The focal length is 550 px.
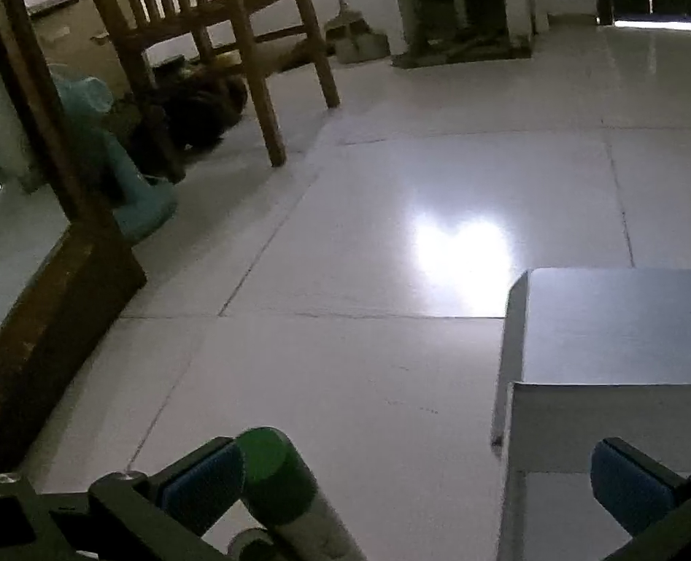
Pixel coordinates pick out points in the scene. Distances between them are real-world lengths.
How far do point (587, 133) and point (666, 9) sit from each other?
1.145 m

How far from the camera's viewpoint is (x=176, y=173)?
133.9cm

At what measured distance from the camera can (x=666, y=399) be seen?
35.9 centimetres

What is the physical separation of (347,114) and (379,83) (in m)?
0.250

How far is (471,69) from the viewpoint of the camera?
1469mm

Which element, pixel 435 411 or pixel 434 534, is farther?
pixel 435 411

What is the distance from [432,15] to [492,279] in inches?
56.51

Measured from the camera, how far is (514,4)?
1.450m

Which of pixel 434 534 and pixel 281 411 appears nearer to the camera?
pixel 434 534

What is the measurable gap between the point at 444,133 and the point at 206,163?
0.626 metres

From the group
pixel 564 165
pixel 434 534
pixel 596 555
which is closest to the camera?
pixel 596 555

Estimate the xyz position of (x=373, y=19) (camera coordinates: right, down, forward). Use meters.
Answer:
(0.075, -0.913, 1.754)

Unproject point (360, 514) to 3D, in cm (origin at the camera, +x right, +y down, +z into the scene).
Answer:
(1.1, 22.4, 49.1)

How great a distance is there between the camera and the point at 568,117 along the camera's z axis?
3.507ft

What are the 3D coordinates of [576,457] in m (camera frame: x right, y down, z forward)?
(0.201, 0.156, 0.431)

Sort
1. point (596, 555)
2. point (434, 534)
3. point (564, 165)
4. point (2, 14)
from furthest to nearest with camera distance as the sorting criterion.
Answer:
point (564, 165)
point (2, 14)
point (434, 534)
point (596, 555)

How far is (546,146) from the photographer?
0.973 meters

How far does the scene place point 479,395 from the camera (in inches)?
22.21

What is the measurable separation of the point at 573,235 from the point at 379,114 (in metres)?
0.727

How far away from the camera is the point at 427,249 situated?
0.800 m

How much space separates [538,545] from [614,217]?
1.737 ft

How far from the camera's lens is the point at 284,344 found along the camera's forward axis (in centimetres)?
71.9

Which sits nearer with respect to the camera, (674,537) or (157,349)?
(674,537)
